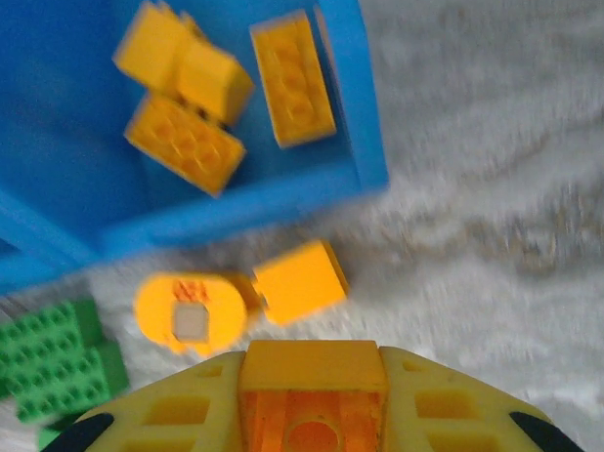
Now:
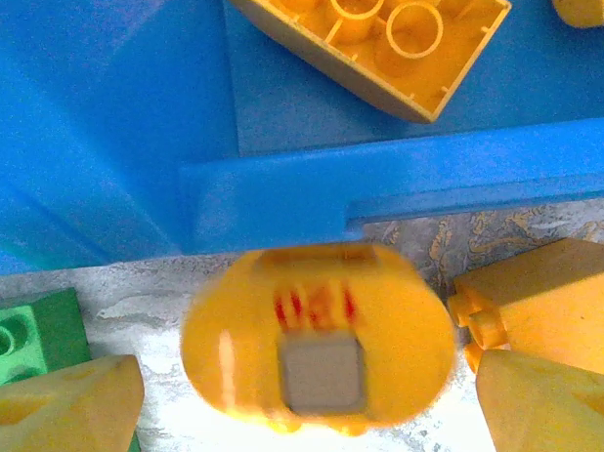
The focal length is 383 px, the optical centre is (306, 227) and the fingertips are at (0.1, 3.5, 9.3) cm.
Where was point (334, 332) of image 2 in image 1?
[196, 303]
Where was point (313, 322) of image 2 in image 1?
[189, 298]
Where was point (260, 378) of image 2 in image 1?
[165, 323]
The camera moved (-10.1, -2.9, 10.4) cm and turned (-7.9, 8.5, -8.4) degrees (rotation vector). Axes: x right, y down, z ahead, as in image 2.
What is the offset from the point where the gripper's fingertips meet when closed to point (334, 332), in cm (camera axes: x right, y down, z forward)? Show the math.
In image 1: (196, 303)
Lens distortion: small
Without the rotation = (196, 303) rotated by (7.9, -8.5, 8.4) degrees = (127, 230)
Shift in x = 127 − 334 = -207 px
Pixels from centre = 127 − 306 = -179 px
Depth = (focal length × move right − pixels from centre × move ahead) / shift = (383 × (-10.1) − (-179) × 10.4) / (-207) = (-3868.3 − (-1861.6)) / (-207) = -2006.7 / (-207) = 9.7 cm
Right of the camera = (x − centre x) × depth / focal length = (334 − 306) × 9.7 / 383 = 0.7 cm
Down from the camera = (y − centre y) × depth / focal length = (332 − 227) × 9.7 / 383 = 2.7 cm
Offset = (right, down, depth) − fingertips = (0.7, 2.7, 9.7) − (0.1, 3.5, 9.3) = (0.6, -0.8, 0.4) cm
Between the fingers? maybe
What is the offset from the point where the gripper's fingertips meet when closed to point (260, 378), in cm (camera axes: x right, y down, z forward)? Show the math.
In image 1: (165, 323)
Lens distortion: small
Without the rotation = (165, 323) rotated by (7.9, -8.5, 8.4) degrees = (91, 247)
Shift in x = 91 − 260 = -169 px
Pixels from centre = 91 − 306 = -215 px
Depth = (focal length × move right − pixels from centre × move ahead) / shift = (383 × (-10.1) − (-215) × 10.4) / (-169) = (-3868.3 − (-2236)) / (-169) = -1632.3 / (-169) = 9.7 cm
Right of the camera = (x − centre x) × depth / focal length = (260 − 306) × 9.7 / 383 = -1.2 cm
Down from the camera = (y − centre y) × depth / focal length = (378 − 227) × 9.7 / 383 = 3.8 cm
Offset = (right, down, depth) − fingertips = (-1.2, 3.8, 9.7) − (0.1, 3.5, 9.3) = (-1.3, 0.3, 0.4) cm
Between the fingers? yes
